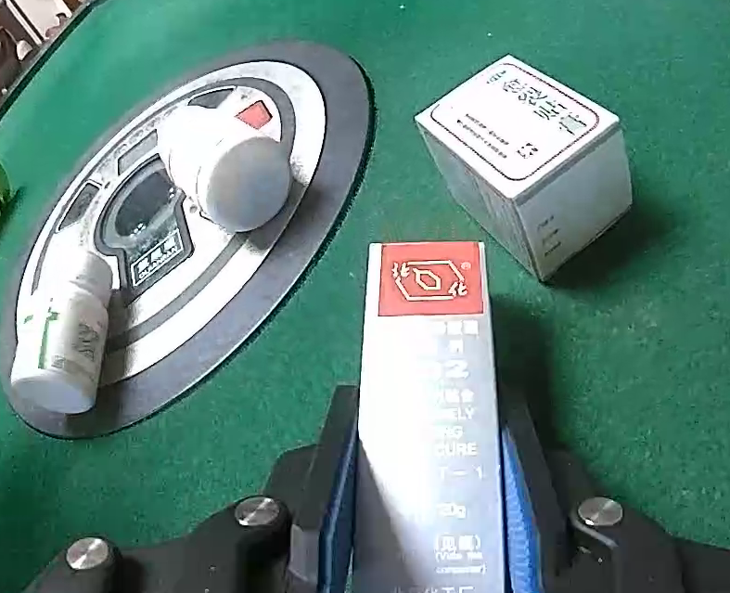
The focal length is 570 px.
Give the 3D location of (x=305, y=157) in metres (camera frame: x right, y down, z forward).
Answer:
(-0.024, -0.055, 0.224)

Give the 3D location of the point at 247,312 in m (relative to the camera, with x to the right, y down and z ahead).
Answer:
(-0.040, 0.006, 0.192)

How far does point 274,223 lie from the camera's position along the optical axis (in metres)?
0.209

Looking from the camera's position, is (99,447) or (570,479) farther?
(99,447)

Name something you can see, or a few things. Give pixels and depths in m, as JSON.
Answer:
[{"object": "tall box", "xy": [431, 444], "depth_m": 0.107}, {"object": "small box", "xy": [529, 156], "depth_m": 0.129}, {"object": "round panel", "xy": [334, 147], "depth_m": 0.220}]

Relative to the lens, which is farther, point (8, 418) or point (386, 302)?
point (8, 418)

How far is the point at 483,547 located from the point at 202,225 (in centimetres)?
17.7

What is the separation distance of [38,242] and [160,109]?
10.7cm

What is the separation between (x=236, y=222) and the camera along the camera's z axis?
200mm

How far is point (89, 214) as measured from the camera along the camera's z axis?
28.3cm

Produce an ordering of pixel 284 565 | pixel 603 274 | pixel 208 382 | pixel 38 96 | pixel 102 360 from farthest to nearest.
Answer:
pixel 38 96
pixel 102 360
pixel 208 382
pixel 603 274
pixel 284 565

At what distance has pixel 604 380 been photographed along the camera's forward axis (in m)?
0.130

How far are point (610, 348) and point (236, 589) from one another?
10.5cm

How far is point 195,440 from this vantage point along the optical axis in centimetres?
17.4

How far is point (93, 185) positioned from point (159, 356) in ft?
0.511

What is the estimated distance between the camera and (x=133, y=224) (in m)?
0.256

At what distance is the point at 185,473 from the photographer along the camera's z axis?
0.168 m

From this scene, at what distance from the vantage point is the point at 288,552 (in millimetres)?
81
